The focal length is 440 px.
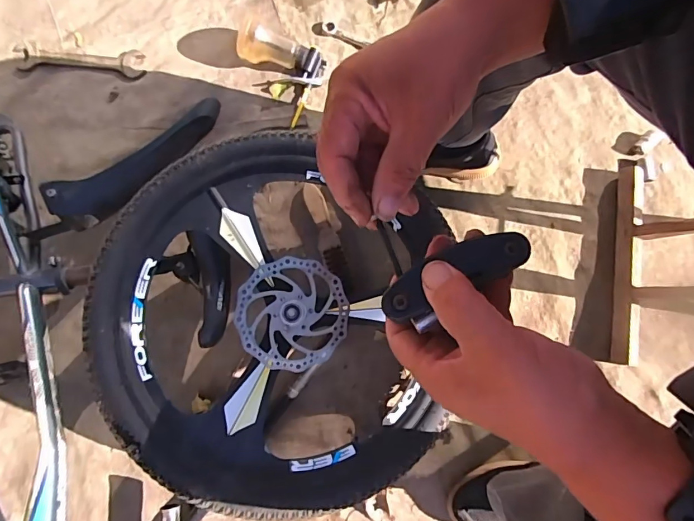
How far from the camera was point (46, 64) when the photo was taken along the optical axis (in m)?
0.887

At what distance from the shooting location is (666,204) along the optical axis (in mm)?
708

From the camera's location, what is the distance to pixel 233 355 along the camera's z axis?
0.750 metres

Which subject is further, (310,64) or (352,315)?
(310,64)

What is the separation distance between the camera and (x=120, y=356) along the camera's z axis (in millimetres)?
581

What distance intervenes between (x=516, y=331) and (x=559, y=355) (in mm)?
28

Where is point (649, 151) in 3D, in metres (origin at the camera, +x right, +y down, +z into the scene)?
(0.492, -0.176, 0.693)

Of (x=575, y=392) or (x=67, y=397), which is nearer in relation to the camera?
(x=575, y=392)

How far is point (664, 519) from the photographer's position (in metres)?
0.190

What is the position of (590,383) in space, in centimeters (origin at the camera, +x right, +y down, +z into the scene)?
(12.5, 6.3, 21.8)

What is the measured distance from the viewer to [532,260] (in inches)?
27.98

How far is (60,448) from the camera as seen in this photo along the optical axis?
58.6cm

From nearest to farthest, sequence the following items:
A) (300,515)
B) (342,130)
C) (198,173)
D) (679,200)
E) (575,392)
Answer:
(575,392) → (342,130) → (300,515) → (198,173) → (679,200)

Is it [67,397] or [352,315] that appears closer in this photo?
[352,315]

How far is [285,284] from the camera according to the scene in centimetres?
60.4

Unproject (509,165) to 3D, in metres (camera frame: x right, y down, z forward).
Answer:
(0.284, -0.166, 0.751)

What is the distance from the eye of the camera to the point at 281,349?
23.60 inches

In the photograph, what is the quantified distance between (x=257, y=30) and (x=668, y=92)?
2.148ft

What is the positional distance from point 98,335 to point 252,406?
8.68 inches

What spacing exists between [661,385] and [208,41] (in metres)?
1.009

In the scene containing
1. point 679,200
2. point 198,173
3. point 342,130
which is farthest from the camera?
point 679,200

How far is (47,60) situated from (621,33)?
1029 mm

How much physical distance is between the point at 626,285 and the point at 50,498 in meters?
0.862
